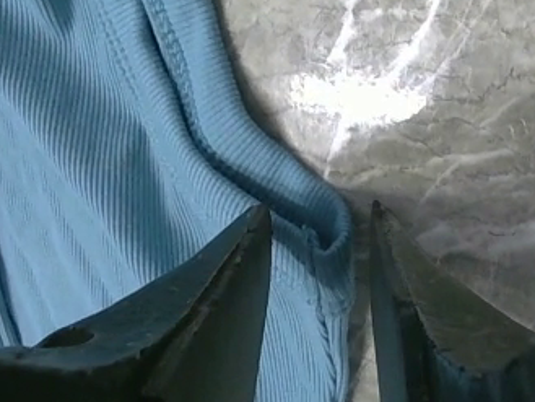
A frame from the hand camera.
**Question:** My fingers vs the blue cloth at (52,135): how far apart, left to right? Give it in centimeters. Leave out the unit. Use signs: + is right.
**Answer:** -7.7

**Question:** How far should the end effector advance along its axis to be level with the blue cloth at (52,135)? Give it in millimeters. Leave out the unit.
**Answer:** 35

